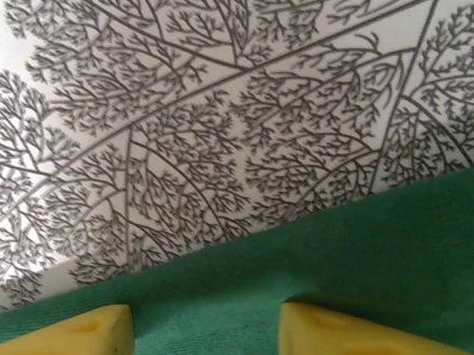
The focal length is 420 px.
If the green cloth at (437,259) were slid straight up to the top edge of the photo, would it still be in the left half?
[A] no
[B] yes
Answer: [A] no
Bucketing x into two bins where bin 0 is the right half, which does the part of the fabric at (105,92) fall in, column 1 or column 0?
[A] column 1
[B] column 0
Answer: [A] column 1
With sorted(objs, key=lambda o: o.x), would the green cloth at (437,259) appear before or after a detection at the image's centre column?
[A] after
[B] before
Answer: [A] after
